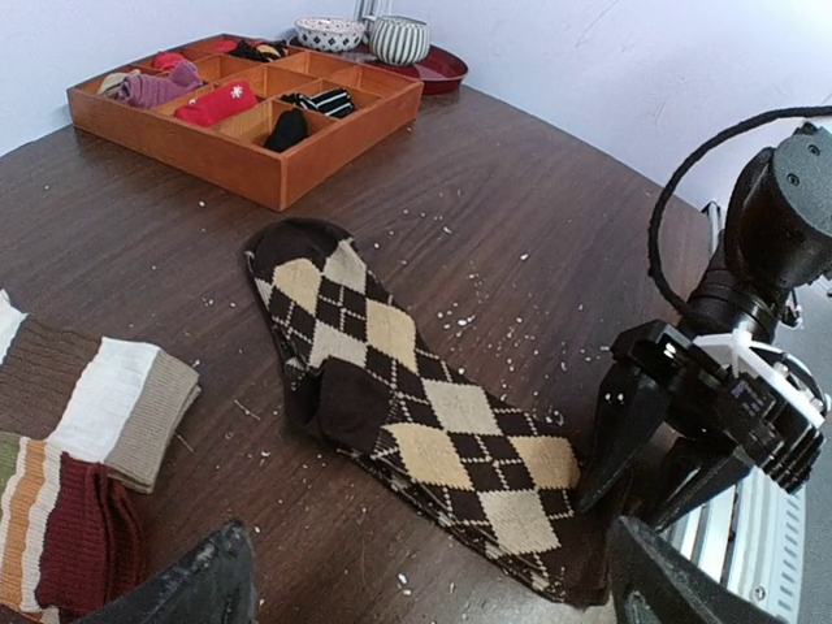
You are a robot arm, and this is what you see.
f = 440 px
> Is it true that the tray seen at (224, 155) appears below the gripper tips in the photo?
No.
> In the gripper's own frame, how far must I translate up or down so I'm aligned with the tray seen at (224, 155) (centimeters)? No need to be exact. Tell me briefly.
Shift 8 cm up.
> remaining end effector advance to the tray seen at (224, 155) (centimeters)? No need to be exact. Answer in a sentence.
The approach depth from the fingertips to the tray seen at (224, 155) is about 27 cm.
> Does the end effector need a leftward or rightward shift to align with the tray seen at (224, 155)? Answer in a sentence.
In the photo, the tray seen at (224, 155) is found to the left of the gripper.
